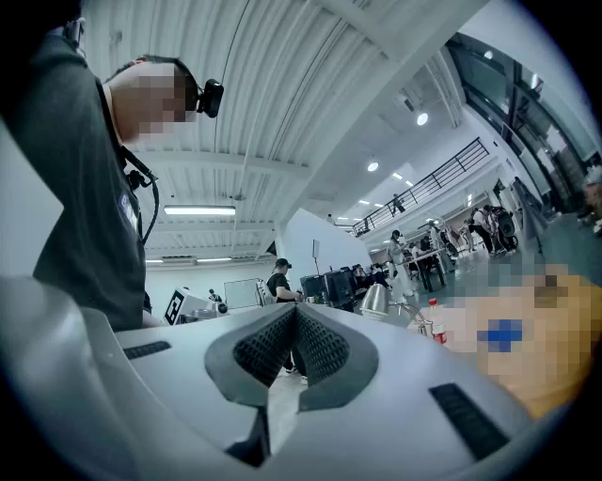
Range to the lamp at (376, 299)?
0.25 m

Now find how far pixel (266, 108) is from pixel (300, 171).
1.03 m

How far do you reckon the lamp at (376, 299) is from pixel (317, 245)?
2.87 m

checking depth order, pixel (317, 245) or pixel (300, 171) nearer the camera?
pixel (300, 171)

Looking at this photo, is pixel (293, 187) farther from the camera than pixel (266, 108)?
yes

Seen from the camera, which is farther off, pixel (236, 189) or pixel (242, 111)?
pixel (236, 189)

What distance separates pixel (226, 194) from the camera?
2.26 m

